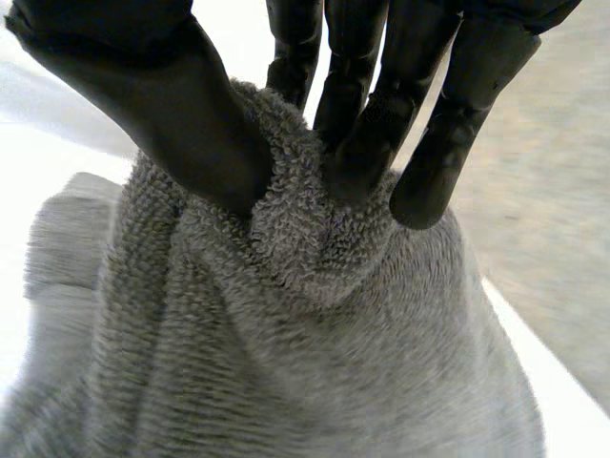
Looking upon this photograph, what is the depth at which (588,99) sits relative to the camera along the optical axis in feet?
1.842

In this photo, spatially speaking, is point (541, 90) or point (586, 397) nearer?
point (586, 397)

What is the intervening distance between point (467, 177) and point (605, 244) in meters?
0.240

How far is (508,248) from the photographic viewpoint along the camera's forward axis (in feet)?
1.985

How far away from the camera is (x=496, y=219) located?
0.631 metres

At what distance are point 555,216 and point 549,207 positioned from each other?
0.053 feet

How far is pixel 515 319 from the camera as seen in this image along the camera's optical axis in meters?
0.549

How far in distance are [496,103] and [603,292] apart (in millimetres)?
361

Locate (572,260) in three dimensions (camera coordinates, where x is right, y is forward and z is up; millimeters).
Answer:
(388, 534, -49)

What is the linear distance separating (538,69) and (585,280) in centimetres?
35.8

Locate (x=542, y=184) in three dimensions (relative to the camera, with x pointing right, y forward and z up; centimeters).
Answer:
(37.9, 58.6, 6.5)

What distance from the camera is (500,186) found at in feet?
2.087

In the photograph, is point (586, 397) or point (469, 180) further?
point (469, 180)

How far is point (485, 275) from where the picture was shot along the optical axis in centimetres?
62.2

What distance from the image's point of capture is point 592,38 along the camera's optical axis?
0.575 meters

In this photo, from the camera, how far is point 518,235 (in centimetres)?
59.8

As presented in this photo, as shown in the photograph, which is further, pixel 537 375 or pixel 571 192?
pixel 571 192

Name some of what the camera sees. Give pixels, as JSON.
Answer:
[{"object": "towel", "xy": [287, 363]}]
